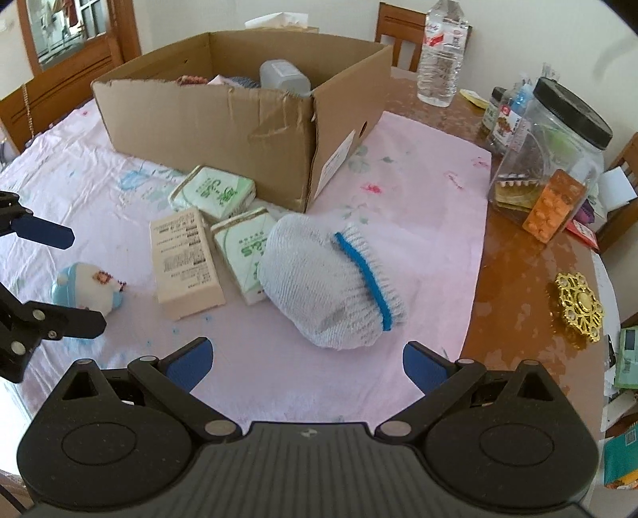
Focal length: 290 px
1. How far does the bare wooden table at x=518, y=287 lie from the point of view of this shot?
approx. 21.2 centimetres
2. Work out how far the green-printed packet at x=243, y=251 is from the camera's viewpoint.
approx. 19.6 centimetres
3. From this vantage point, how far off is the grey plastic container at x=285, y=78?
approx. 28.3 centimetres
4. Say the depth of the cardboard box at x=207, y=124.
approx. 20.1 centimetres
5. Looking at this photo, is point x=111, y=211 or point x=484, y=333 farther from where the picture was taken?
point x=111, y=211
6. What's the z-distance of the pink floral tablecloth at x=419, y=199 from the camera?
approx. 26.1 centimetres
